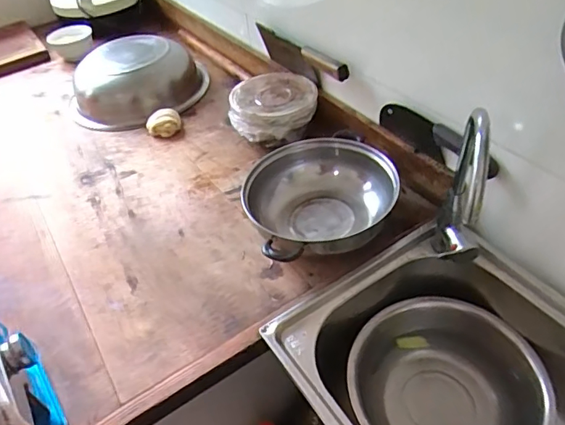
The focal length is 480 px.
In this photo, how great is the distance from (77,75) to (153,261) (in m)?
0.780

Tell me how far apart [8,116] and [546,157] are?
1258 mm

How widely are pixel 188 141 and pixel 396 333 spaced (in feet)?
2.024

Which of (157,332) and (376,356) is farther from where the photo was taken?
(376,356)

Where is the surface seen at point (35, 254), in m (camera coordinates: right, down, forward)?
(-0.448, 0.076, 0.873)

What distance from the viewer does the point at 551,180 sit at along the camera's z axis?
0.652 meters

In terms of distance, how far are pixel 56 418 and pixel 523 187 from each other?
2.361ft

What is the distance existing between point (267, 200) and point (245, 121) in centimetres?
23.5

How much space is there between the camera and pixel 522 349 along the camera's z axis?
0.706 metres

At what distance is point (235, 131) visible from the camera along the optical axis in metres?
1.089

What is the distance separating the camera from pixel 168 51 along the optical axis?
1.281m

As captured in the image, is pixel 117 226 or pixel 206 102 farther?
pixel 206 102

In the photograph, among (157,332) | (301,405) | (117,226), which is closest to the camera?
(157,332)

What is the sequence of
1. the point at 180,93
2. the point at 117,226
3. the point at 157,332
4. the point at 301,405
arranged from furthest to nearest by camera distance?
1. the point at 180,93
2. the point at 301,405
3. the point at 117,226
4. the point at 157,332

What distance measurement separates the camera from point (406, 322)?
81.6 cm

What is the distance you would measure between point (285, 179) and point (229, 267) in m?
0.193

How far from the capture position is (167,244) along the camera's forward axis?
33.75 inches

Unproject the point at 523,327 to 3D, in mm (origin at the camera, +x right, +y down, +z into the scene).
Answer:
(374, 179, 747)

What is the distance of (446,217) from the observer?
75.5 cm

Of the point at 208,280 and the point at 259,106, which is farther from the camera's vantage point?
the point at 259,106

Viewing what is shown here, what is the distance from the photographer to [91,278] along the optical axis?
0.811 meters

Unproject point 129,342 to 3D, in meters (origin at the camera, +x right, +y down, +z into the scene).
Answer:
(-0.227, 0.192, 0.713)

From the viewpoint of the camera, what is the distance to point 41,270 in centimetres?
84.2
